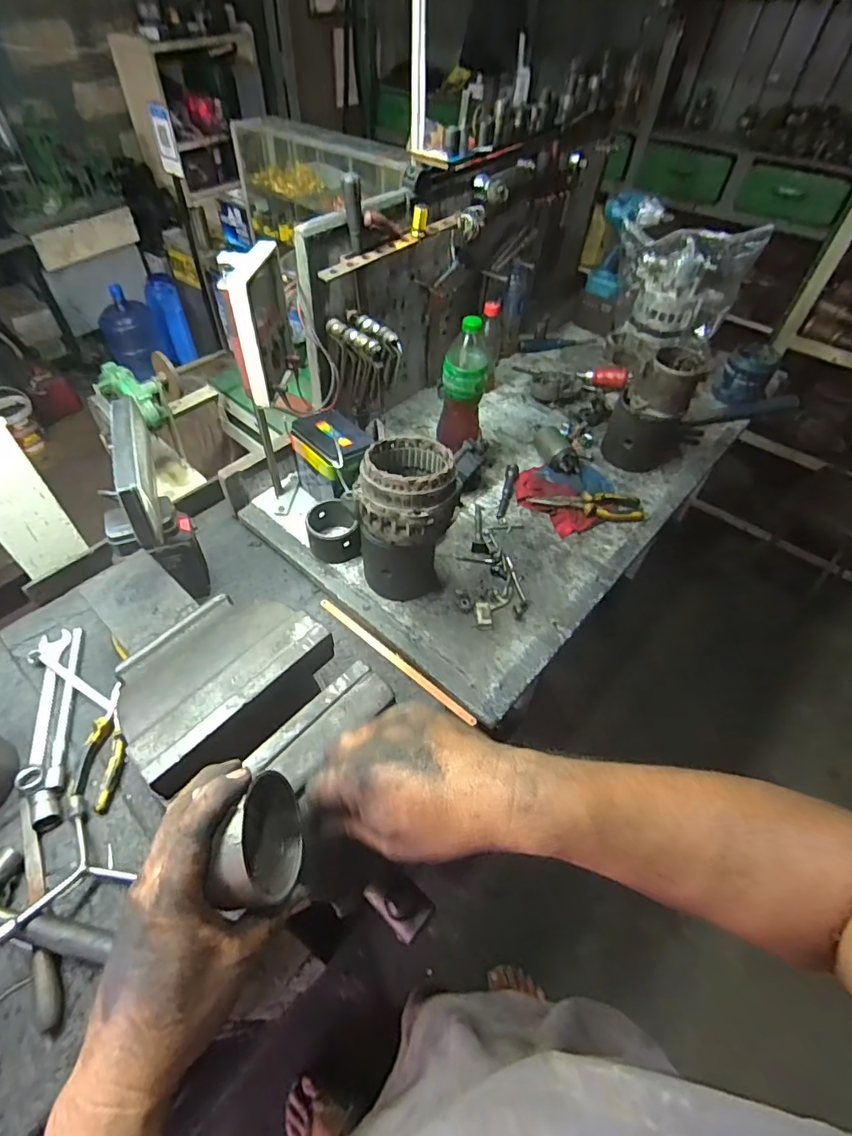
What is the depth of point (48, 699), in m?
0.746
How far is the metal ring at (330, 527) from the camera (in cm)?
87.4
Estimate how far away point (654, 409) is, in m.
0.902
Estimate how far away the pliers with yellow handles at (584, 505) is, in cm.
94.4
